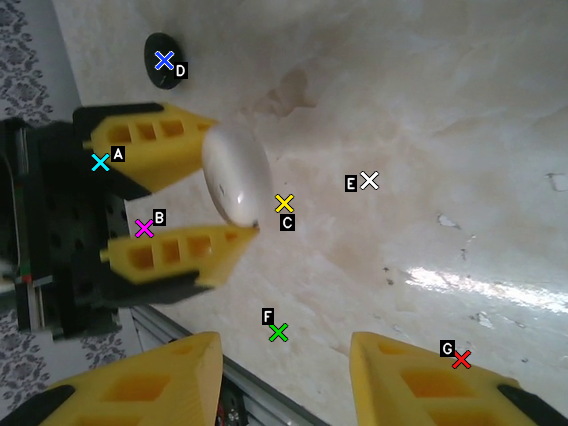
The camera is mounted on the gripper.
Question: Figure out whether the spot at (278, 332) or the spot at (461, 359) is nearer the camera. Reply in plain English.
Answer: Checking the spot at (461, 359) against the spot at (278, 332), the one with less depth is the spot at (461, 359).

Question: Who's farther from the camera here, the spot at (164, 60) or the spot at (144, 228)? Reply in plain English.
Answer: Given the spot at (164, 60) and the spot at (144, 228), the farther one from the lens is the spot at (144, 228).

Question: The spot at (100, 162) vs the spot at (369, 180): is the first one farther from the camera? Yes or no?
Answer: No.

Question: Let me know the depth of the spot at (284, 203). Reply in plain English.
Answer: The range from the camera to the spot at (284, 203) is 0.269 m.

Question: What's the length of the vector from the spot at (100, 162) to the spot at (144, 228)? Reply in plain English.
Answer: The distance separating the spot at (100, 162) and the spot at (144, 228) is roughly 0.393 m.

